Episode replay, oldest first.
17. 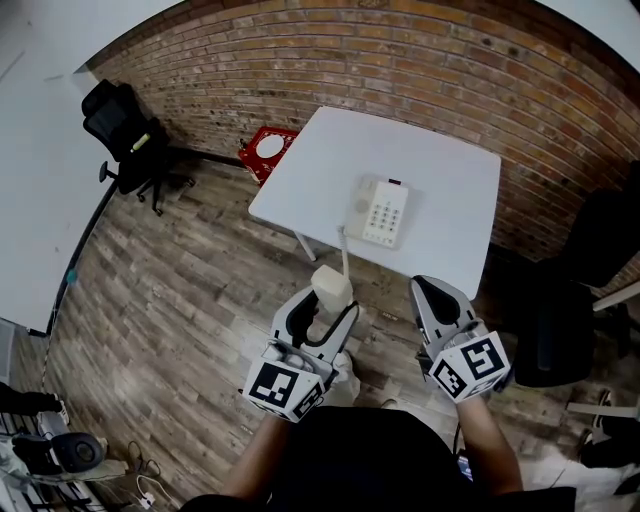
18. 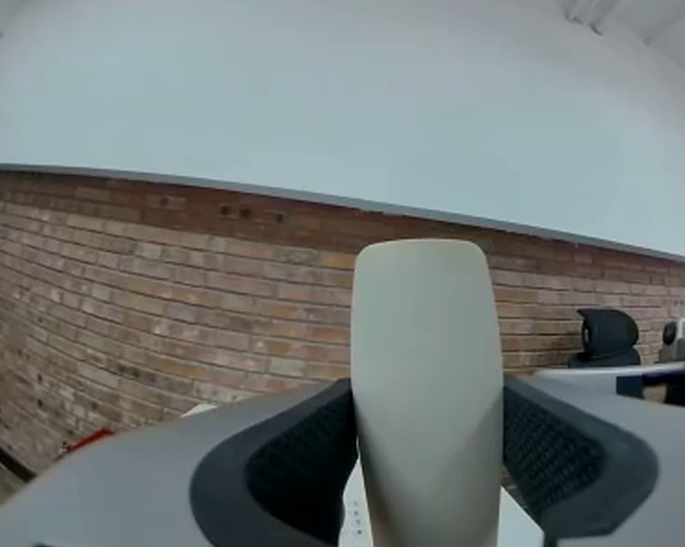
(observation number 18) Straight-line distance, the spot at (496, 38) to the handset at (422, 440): 141 cm.
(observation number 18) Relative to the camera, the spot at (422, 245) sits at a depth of 10 cm.
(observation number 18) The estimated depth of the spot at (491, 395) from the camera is 9 cm.
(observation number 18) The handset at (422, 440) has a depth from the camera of 10 cm.
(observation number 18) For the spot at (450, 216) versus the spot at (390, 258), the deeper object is the spot at (450, 216).
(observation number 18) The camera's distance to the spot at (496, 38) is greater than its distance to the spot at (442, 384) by 72 cm.
